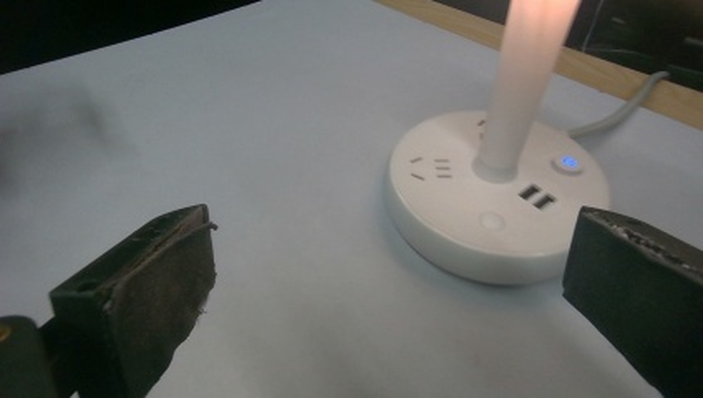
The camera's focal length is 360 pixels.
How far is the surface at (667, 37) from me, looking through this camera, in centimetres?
136.6
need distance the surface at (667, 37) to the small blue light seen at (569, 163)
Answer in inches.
67.3
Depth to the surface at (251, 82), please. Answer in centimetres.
33.0
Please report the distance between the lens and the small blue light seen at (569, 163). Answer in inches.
7.7
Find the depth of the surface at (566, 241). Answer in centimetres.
16.4
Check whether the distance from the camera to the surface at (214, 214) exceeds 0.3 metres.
No.
